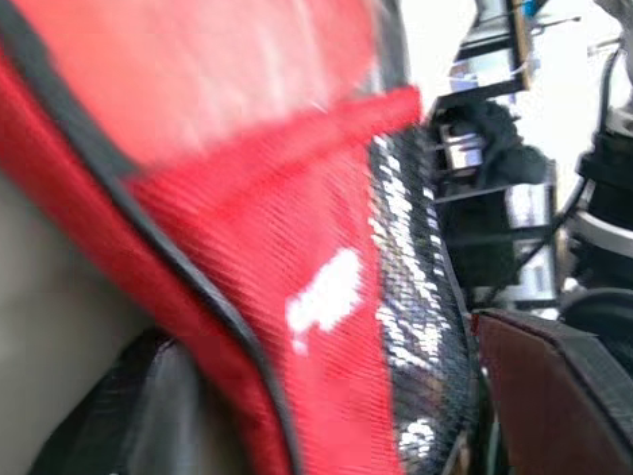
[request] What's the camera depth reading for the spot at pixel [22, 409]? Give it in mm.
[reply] 75 mm.
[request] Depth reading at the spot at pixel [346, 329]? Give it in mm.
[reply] 130 mm.
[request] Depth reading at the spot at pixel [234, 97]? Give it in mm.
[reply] 104 mm.
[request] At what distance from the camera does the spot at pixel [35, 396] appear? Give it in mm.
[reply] 77 mm.
